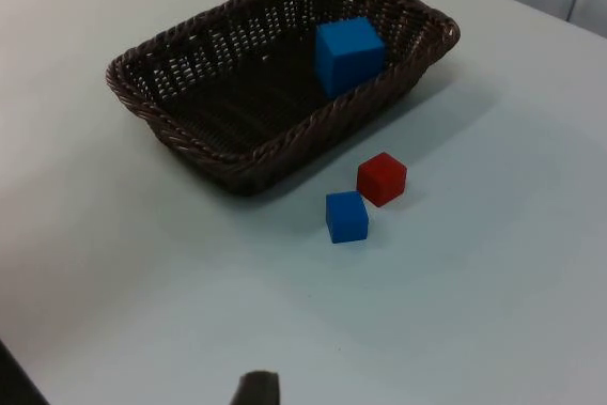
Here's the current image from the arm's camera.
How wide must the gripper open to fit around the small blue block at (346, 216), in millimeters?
33 millimeters

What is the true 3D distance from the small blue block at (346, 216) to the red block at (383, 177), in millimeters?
53 millimeters

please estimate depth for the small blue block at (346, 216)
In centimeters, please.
51.0 centimeters

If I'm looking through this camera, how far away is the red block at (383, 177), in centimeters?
53.5 centimeters

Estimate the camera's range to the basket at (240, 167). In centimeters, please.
49.3 centimeters

